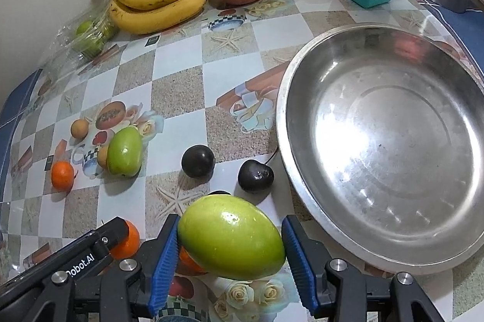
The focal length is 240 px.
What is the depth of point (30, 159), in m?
0.305
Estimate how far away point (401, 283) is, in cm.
5.8
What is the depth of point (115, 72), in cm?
30.5
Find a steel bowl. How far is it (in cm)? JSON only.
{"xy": [386, 145], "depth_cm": 17.3}
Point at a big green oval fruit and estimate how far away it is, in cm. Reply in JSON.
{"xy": [231, 243], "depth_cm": 9.4}
